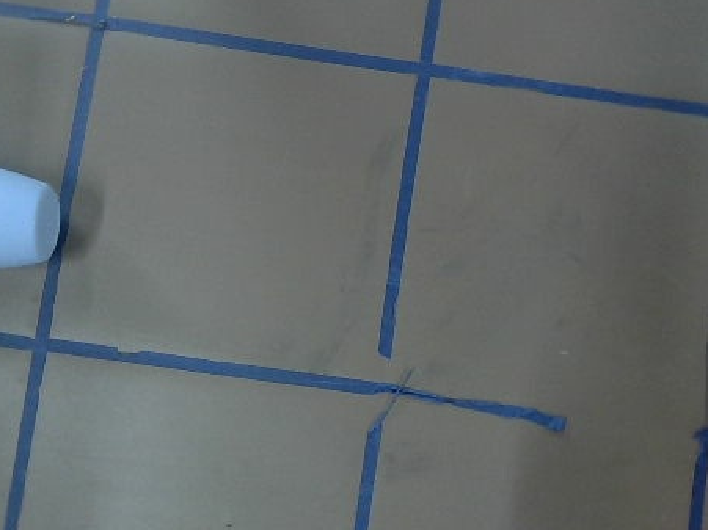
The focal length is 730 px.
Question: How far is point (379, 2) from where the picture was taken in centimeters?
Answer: approximately 55.0 cm

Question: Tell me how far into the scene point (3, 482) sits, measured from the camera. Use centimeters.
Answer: approximately 50.9 cm

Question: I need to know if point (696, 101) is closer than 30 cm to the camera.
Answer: no

